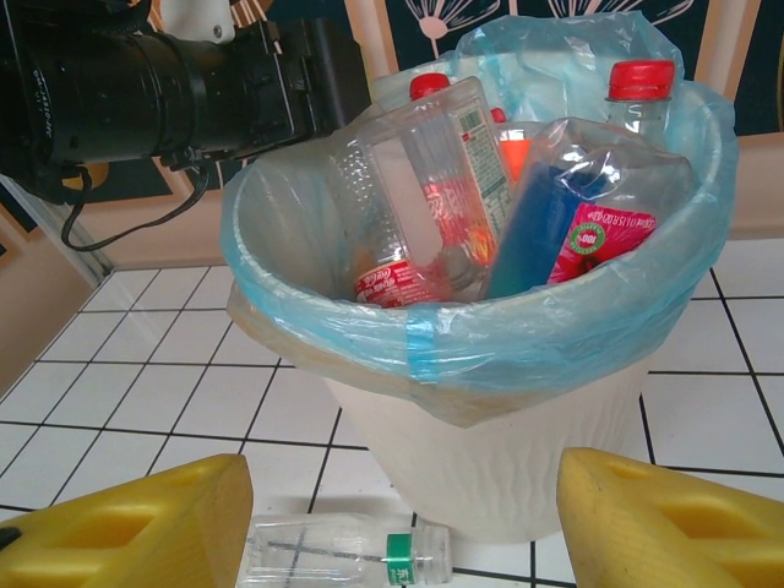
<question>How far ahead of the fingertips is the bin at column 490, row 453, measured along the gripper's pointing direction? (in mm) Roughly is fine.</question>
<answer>125 mm.</answer>
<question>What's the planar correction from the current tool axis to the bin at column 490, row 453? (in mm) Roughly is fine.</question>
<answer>50 mm to the right and 116 mm down.</answer>
